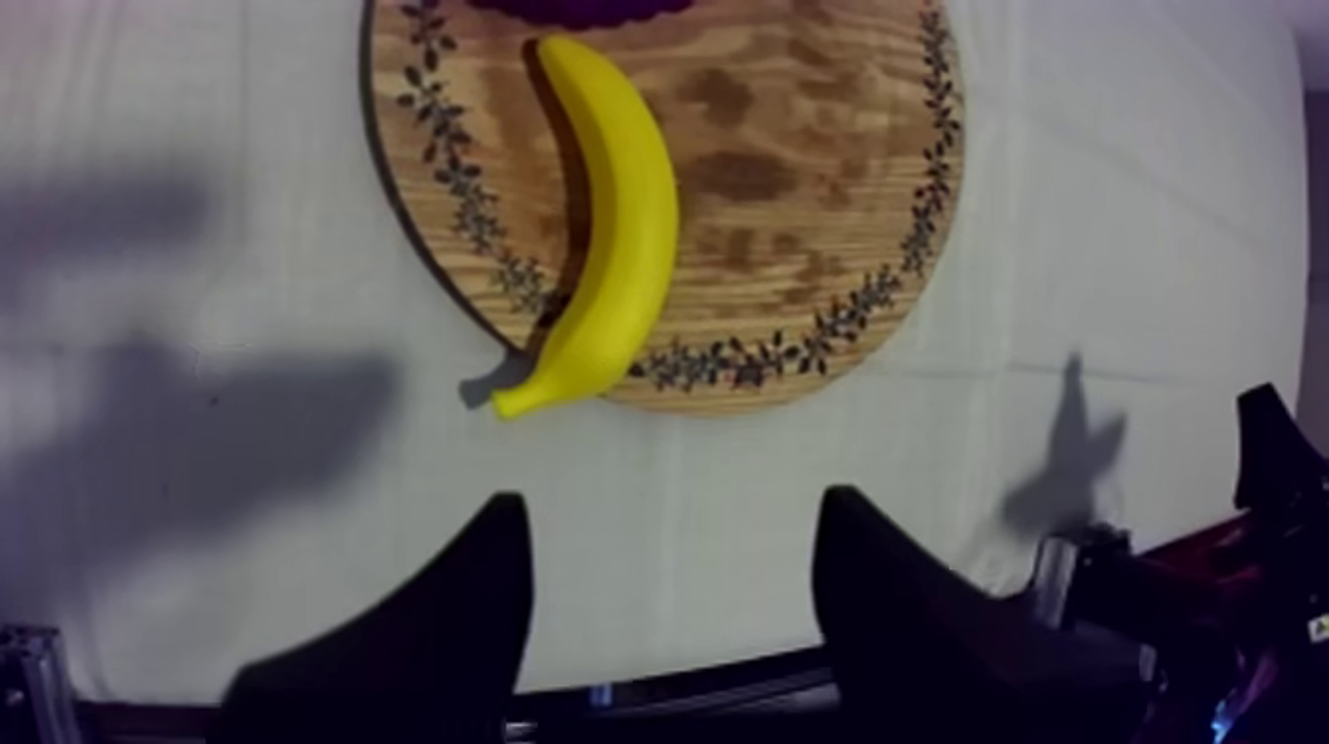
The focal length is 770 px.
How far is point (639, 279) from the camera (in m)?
0.30
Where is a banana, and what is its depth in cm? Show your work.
Location: (620, 216)
Edge pixels: (574, 398), (618, 68)
Size in pixels = √((618 − 574)² + (398 − 68)²) = 333 px
Physical size ≈ 13.9 cm
Depth = focal length × physical size ÷ size in pixels = 770 × 13.9 ÷ 333 = 32.1 cm
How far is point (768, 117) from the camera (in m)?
0.37
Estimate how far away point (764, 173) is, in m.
0.37
